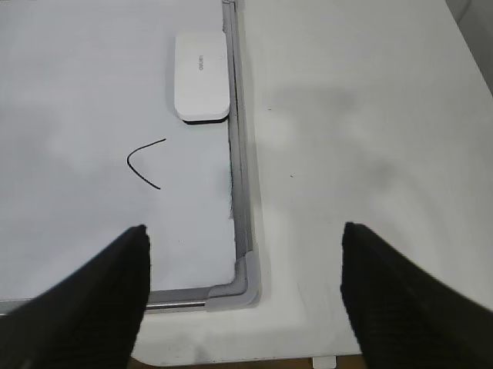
To pick up the smooth white rounded-rectangular plastic eraser, how wide is it across in centimeters? -> approximately 6 centimetres
